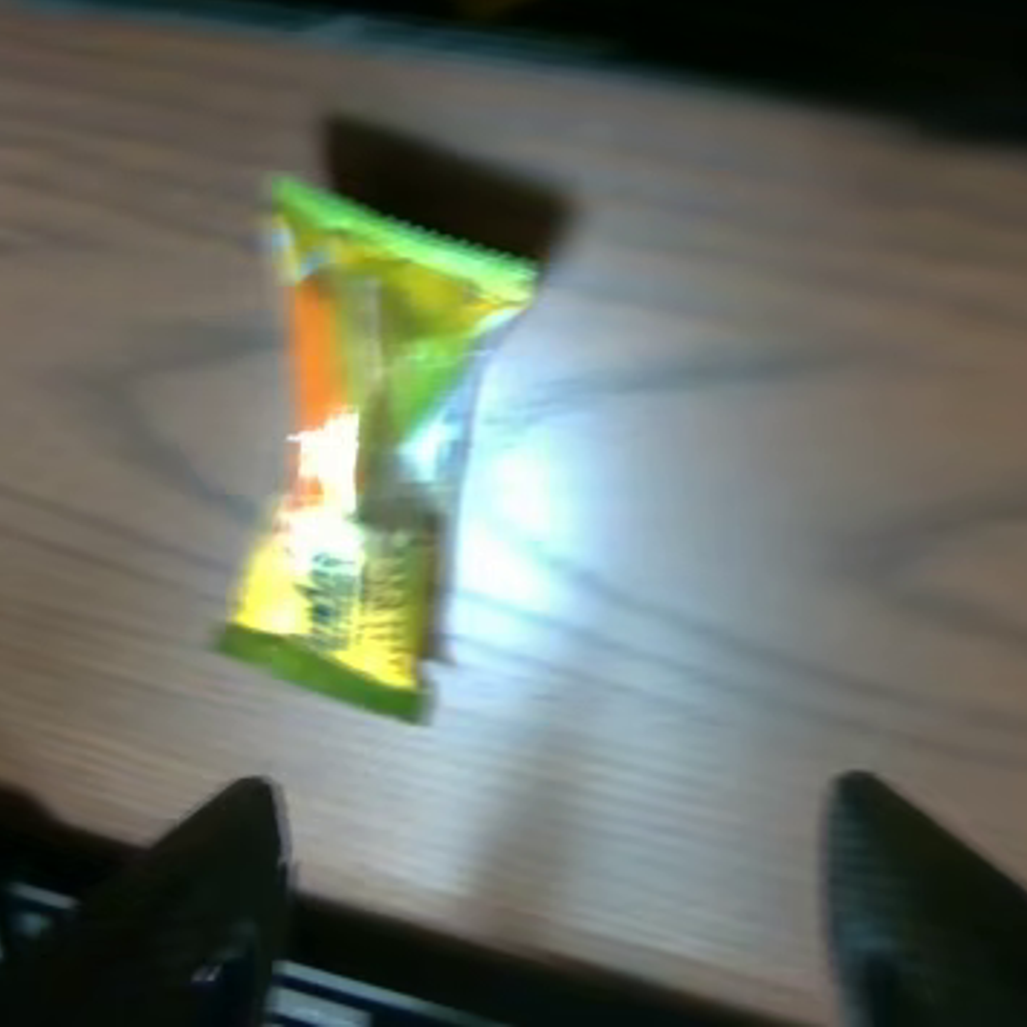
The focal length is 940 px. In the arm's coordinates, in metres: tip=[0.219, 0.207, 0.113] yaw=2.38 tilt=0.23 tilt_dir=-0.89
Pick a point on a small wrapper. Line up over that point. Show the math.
Small wrapper: pixel (406, 299)
Going straight down, the gripper lands at: (676, 442)
Offset right in the image ~ -0.052 m
Offset up in the image ~ 0.033 m
Image right, in the arm's axes = (cos(yaw), sin(yaw)) = (cos(2.38), sin(2.38)) = (-0.724, 0.690)
Image up, in the arm's axes = (-sin(yaw), cos(yaw)) = (-0.690, -0.724)
Move = offset right * image right + offset up * image up = -0.052 * (-0.724, 0.690) + 0.033 * (-0.690, -0.724) = (0.015, -0.060) m
Goal = tip + move = (0.219, 0.207) + (0.015, -0.060) = (0.234, 0.147) m
Distance to move = sqrt(0.015**2 + (-0.060)**2) = 0.062 m
Lined up already (within 0.02 m)? 0.062 >= 0.02, so no
